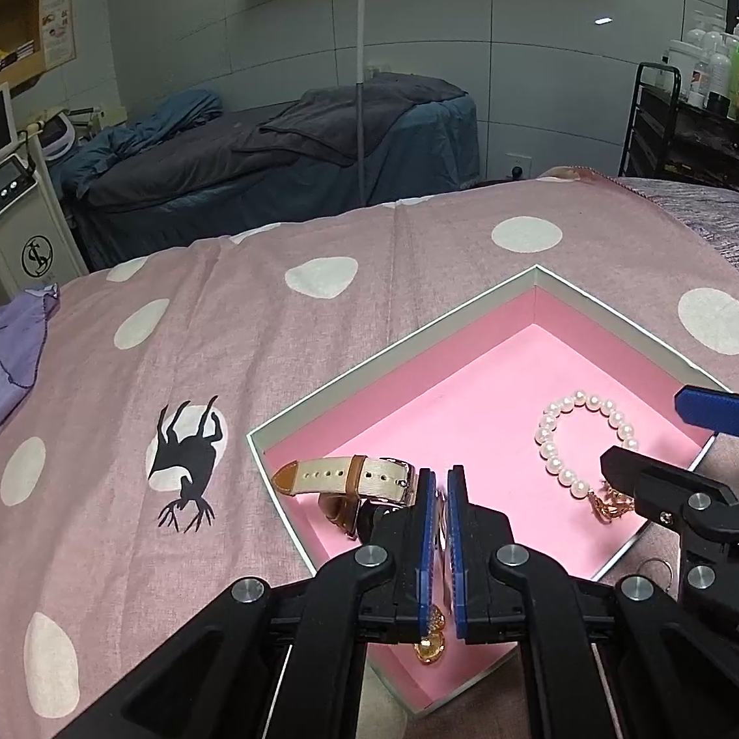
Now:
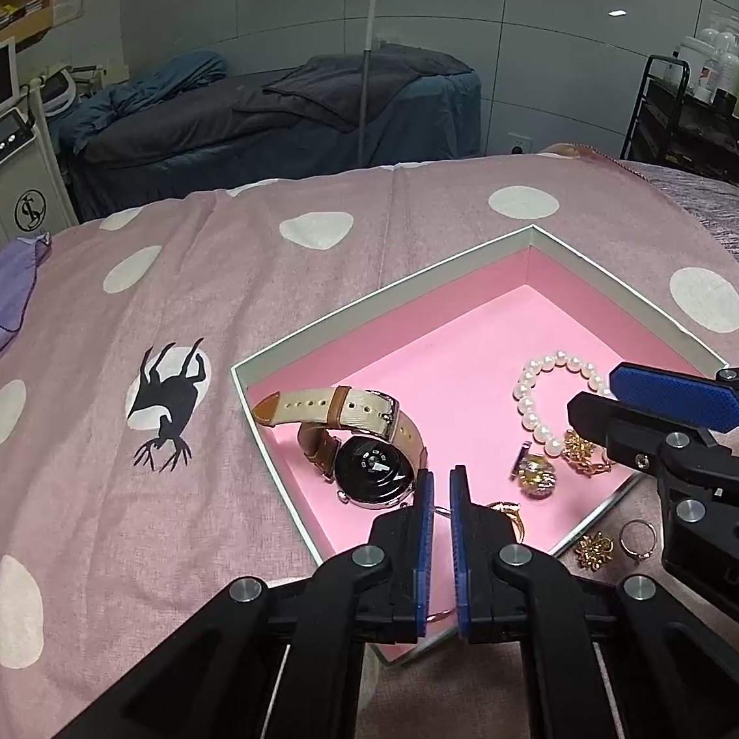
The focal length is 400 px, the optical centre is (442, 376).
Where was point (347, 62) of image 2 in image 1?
[340, 96]
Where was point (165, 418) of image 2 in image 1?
[185, 479]
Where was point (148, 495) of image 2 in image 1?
[174, 556]
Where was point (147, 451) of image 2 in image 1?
[170, 512]
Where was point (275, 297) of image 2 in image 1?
[285, 351]
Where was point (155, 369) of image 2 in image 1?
[172, 428]
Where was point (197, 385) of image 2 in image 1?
[215, 445]
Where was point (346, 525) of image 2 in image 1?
hidden
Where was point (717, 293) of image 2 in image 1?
[725, 313]
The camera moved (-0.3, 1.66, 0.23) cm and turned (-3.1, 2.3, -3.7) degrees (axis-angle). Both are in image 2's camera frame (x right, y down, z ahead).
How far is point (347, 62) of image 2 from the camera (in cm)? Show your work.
Same point in image 1: (340, 96)
Lens distortion: too large to triangulate
Depth ≈ 65.4 cm
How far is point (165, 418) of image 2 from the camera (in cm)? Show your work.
Same point in image 1: (185, 479)
Lens distortion: too large to triangulate
Depth ≈ 19.8 cm
